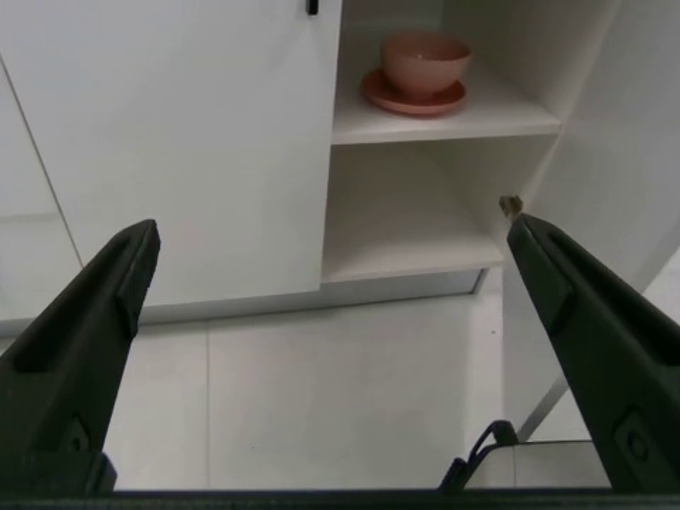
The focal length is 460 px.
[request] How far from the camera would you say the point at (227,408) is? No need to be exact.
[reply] It's roughly 77 cm from the lens.
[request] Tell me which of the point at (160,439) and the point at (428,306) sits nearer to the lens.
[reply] The point at (160,439) is nearer the lens.
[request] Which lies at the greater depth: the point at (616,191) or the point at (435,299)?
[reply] That would be the point at (435,299).
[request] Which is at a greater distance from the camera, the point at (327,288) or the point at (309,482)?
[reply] It would be the point at (327,288).
